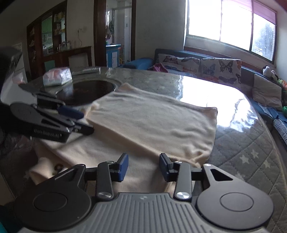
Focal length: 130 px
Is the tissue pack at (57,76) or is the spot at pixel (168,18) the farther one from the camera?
The spot at pixel (168,18)
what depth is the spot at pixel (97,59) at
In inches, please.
90.9 inches
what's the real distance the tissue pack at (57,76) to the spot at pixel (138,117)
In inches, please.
17.1 inches
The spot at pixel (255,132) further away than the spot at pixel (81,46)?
No
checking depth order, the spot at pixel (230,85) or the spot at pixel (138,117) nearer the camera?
The spot at pixel (138,117)
